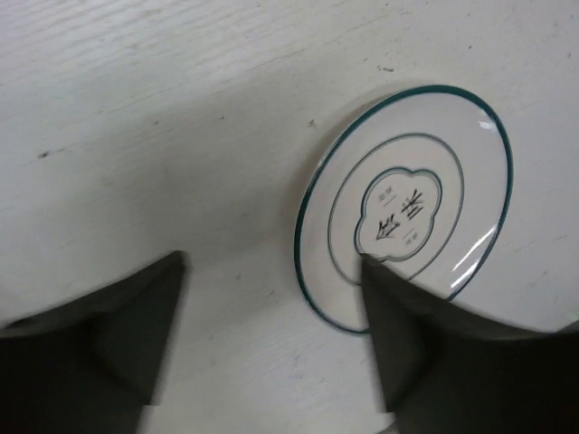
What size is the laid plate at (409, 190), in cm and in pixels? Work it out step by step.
True size: about 19.9 cm
Opposite edges: (344, 329), (463, 89)
Size in pixels = sqrt((463 - 344)^2 + (329 - 89)^2) = 268 px
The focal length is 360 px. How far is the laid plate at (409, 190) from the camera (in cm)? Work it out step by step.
Distance = focal length * true size / size in pixels = 360 * 19.9 / 268 = 26.7 cm
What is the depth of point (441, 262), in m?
0.29
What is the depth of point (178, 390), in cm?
26.8
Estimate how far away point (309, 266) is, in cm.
25.5
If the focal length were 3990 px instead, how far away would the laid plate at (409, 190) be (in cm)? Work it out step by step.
Distance = focal length * true size / size in pixels = 3990 * 19.9 / 268 = 296.3 cm
